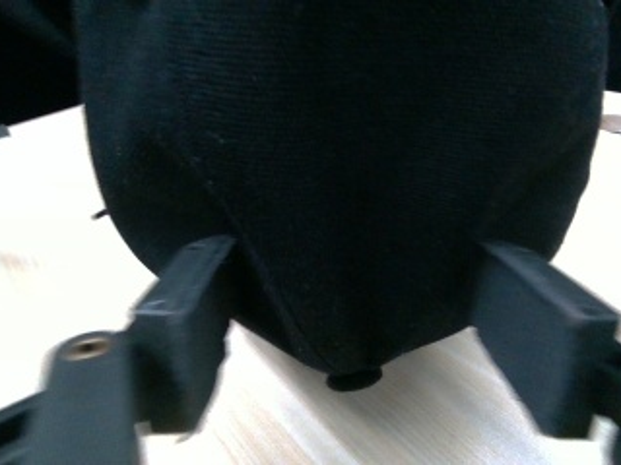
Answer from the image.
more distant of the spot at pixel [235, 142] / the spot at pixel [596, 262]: The spot at pixel [596, 262]
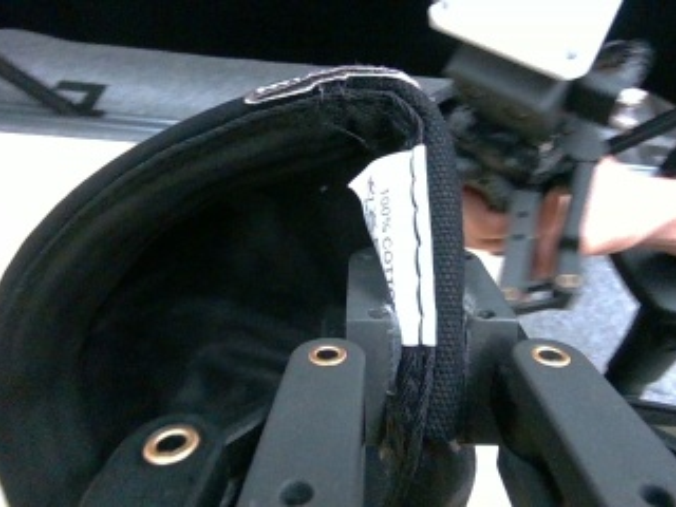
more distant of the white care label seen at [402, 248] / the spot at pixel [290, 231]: The spot at pixel [290, 231]
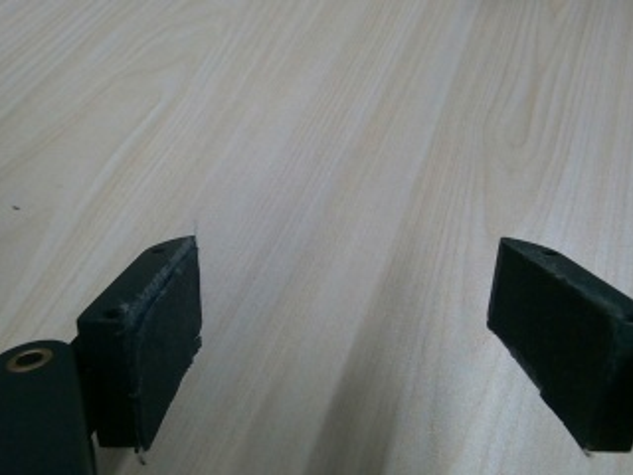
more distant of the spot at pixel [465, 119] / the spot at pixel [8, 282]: The spot at pixel [465, 119]
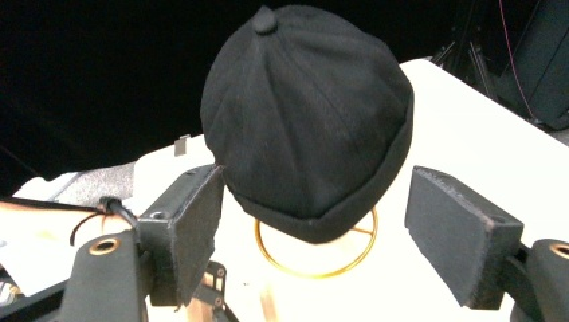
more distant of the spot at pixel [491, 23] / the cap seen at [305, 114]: The spot at pixel [491, 23]
